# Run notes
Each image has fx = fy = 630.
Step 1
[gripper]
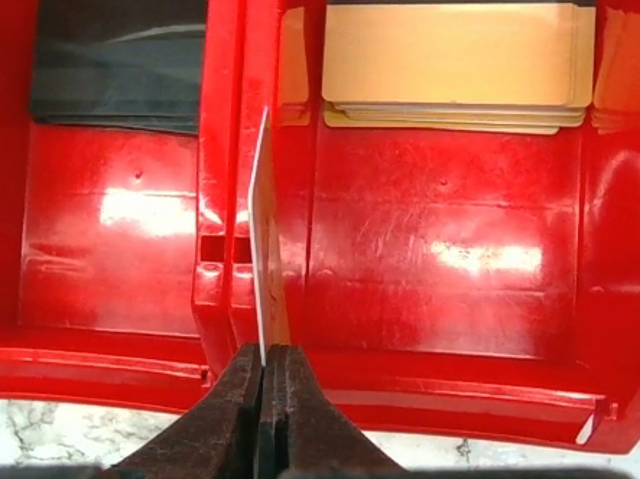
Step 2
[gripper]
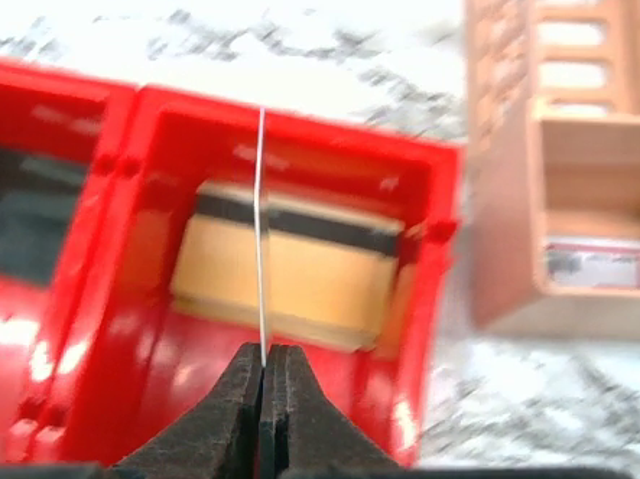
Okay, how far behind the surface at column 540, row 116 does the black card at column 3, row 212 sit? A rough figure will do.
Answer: 6 cm
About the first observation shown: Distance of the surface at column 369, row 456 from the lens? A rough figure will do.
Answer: 8 cm
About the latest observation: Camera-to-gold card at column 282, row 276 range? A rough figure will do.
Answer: 27 cm
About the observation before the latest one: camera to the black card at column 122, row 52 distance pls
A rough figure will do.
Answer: 25 cm
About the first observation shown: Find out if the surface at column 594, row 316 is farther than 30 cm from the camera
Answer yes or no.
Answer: no
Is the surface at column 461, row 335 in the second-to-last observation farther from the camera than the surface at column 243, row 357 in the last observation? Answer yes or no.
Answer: yes
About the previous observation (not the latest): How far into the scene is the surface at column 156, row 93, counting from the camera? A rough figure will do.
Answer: 25 cm
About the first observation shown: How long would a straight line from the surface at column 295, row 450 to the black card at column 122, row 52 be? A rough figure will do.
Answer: 21 cm
